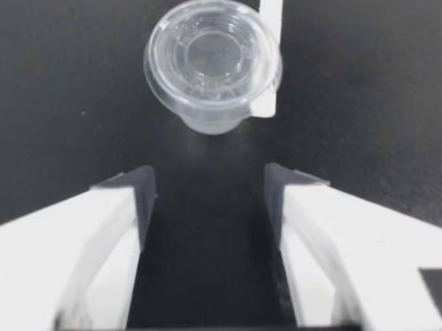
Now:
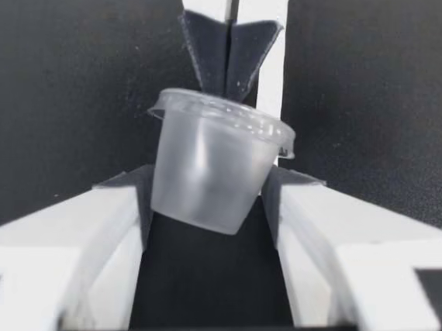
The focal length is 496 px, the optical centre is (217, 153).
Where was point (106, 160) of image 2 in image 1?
[127, 85]
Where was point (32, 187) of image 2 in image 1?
[63, 106]
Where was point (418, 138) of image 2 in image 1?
[398, 69]
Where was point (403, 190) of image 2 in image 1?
[384, 111]
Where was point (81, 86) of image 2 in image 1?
[104, 23]
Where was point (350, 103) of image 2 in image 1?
[340, 40]
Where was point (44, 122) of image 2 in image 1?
[72, 52]
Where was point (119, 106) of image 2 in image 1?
[138, 40]
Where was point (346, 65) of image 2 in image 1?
[337, 8]
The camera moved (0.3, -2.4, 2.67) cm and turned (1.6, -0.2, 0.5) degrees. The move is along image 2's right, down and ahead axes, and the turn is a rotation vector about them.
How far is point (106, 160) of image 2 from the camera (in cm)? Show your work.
Same point in image 1: (127, 85)
Lens distortion: small
Without the rotation = (127, 85) rotated by (-1.6, 0.2, -0.5) degrees = (129, 100)
Shift in y = 100 − 160 = -60 px
Pixels from centre = 100 − 153 = -53 px
Depth = (focal length × move down − pixels from centre × move ahead) ÷ shift = (496 × (-2.4) − (-53) × 2.67) ÷ (-60) = (-1190.4 − (-141.51)) ÷ (-60) = -1048.89 ÷ (-60) = 17.5 cm
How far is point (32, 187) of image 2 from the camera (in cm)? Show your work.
Same point in image 1: (63, 106)
Lens distortion: small
Without the rotation = (63, 106) rotated by (-1.6, 0.2, -0.5) degrees = (65, 121)
Shift in y = 121 − 187 = -66 px
Pixels from centre = 121 − 153 = -32 px
Depth = (focal length × move down − pixels from centre × move ahead) ÷ shift = (496 × (-2.4) − (-32) × 2.67) ÷ (-66) = (-1190.4 − (-85.44)) ÷ (-66) = -1104.96 ÷ (-66) = 16.7 cm
